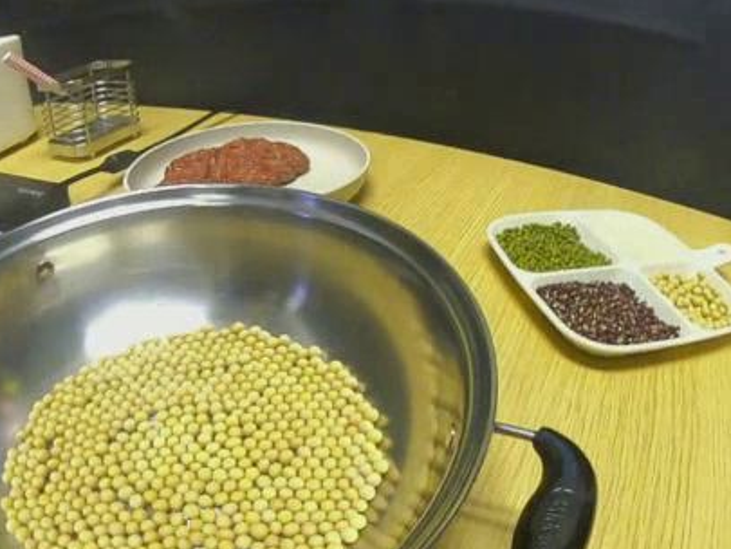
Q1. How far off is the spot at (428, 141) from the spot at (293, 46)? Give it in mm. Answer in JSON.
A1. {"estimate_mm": 218}

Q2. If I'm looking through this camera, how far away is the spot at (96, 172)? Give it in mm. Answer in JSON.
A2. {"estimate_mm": 492}

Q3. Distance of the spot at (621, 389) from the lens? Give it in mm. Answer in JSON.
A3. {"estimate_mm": 295}

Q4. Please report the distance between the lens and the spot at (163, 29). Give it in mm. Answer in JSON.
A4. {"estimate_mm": 724}

